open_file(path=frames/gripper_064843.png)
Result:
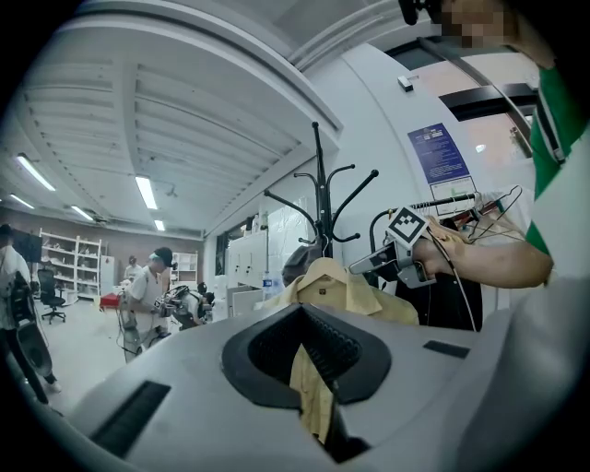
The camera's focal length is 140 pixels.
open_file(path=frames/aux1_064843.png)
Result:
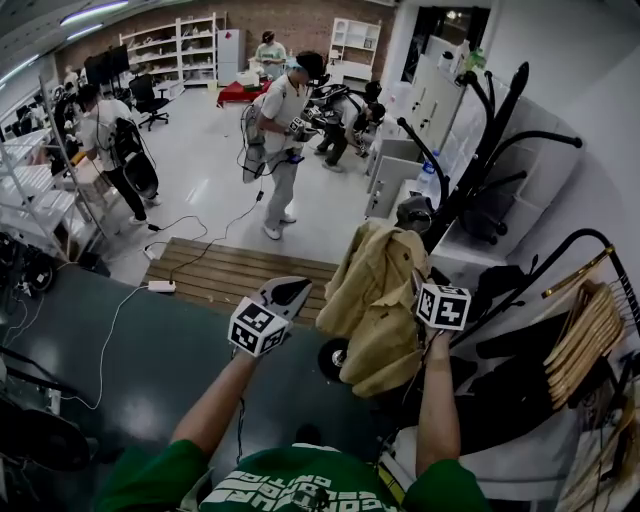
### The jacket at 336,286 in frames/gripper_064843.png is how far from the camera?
0.35 m

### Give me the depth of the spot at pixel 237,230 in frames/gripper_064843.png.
3.30 m

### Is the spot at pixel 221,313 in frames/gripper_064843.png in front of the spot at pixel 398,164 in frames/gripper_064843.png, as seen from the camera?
no

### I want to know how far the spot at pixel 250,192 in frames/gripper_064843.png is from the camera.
2.27 m

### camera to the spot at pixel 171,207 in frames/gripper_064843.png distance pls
2.73 m

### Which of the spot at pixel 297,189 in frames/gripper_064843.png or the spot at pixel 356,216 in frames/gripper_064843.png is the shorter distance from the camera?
the spot at pixel 356,216 in frames/gripper_064843.png

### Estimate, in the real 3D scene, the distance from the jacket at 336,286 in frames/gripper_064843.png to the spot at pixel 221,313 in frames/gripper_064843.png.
2.64 m

